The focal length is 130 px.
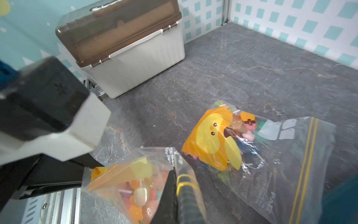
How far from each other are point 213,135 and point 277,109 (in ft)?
0.593

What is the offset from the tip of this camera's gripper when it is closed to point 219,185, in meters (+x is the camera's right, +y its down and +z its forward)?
(0.081, 0.084, 0.139)

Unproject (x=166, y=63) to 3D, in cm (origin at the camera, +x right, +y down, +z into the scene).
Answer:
(-3.4, -15.4, 45.7)

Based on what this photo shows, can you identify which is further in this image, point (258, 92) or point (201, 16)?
point (201, 16)

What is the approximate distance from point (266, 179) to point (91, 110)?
0.232m

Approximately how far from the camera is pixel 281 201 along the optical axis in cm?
16.1

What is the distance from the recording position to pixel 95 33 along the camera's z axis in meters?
0.314

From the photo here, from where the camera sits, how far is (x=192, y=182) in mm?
79

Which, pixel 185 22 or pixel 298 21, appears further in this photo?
pixel 185 22

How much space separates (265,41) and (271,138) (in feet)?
1.321

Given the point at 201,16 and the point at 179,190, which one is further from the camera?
the point at 201,16

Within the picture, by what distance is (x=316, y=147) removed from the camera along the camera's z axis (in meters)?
0.188

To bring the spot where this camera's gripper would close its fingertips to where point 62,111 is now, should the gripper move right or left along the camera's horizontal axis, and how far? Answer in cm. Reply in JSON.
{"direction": "left", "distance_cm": 5.5}

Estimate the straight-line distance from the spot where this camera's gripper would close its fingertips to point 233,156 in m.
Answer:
0.164

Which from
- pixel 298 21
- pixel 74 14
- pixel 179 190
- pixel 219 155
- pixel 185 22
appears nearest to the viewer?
pixel 179 190

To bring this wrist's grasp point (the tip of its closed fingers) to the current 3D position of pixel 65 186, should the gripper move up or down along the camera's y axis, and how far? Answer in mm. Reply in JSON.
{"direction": "down", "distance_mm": 27}

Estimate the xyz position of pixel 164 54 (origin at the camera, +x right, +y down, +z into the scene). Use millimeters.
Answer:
(-41, -173, 429)

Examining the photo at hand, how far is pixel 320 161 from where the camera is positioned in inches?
7.03

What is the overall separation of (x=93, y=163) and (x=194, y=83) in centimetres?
33.7

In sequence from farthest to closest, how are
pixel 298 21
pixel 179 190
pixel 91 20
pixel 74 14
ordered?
1. pixel 298 21
2. pixel 74 14
3. pixel 91 20
4. pixel 179 190

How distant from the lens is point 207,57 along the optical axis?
479mm

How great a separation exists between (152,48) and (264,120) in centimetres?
35.5

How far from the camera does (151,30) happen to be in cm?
36.5

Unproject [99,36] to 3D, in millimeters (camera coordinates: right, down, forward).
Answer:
(-198, -173, 322)

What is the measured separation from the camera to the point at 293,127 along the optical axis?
0.698ft

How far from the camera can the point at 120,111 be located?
402 millimetres

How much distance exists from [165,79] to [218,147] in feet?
0.964
